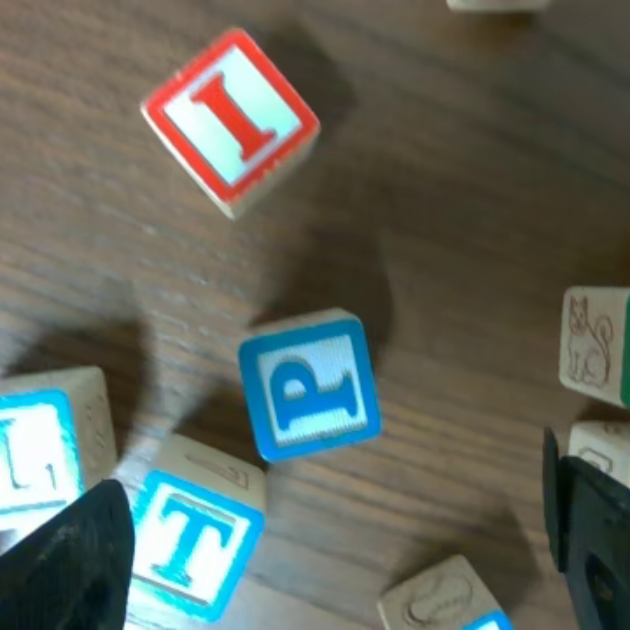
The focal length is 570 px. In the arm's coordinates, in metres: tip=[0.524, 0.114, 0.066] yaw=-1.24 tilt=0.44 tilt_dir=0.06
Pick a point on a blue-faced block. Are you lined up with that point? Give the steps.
Blue-faced block: pixel (303, 357)
Going straight down, the gripper lands at: (306, 459)
Error right in the picture ≈ -0.001 m
Error up in the picture ≈ 0.024 m
Picture right, in the arm's axes = (cos(yaw), sin(yaw)) = (cos(-1.24), sin(-1.24)) = (0.325, -0.946)
Picture up, in the arm's axes = (-sin(yaw), cos(yaw)) = (0.946, 0.325)
Move = error right × picture right + error up × picture up = -0.001 × (0.325, -0.946) + 0.024 × (0.946, 0.325) = (0.022, 0.009) m
Target = tip + move = (0.524, 0.114) + (0.022, 0.009) = (0.546, 0.123) m
Distance to move = √(0.022² + 0.009²) = 0.024 m
Lined up (within 0.02 m)? 0.024 ≥ 0.02, so no
